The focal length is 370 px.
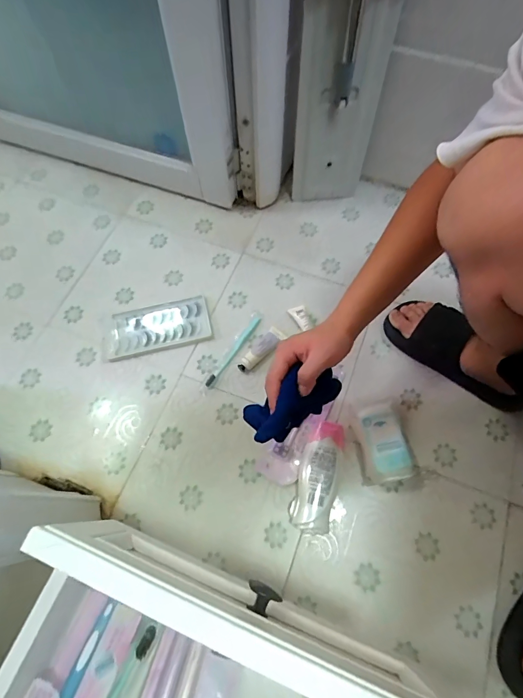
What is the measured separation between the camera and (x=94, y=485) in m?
0.615

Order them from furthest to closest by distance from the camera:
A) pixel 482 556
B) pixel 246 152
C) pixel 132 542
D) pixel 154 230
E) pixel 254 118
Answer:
pixel 154 230 > pixel 246 152 > pixel 254 118 > pixel 482 556 > pixel 132 542

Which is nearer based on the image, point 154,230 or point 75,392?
point 75,392

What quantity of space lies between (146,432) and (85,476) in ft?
0.395

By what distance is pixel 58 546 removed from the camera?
26.2 cm

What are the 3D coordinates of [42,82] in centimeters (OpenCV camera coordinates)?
(-40.2, -48.7, 67.5)

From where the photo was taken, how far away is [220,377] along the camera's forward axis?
681 mm

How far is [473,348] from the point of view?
1.945 feet

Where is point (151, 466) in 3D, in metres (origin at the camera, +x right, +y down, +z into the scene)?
(-0.187, 0.200, 0.627)

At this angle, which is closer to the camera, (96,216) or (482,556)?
(482,556)

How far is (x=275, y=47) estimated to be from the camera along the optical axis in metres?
0.574

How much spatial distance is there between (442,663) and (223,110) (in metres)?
1.148

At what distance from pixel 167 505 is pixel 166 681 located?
0.302 metres

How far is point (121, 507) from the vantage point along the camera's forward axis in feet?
1.968

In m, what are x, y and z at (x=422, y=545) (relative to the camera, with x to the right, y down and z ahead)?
(0.250, 0.304, 0.570)

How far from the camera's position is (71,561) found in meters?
0.259

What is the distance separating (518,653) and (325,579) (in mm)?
263

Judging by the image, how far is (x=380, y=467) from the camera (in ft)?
1.855

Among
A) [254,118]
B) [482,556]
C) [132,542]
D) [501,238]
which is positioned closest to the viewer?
[501,238]

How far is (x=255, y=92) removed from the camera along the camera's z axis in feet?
1.983

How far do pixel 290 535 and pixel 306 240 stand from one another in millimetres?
566

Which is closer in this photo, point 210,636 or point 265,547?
point 210,636

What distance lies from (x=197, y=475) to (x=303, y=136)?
64.2 centimetres
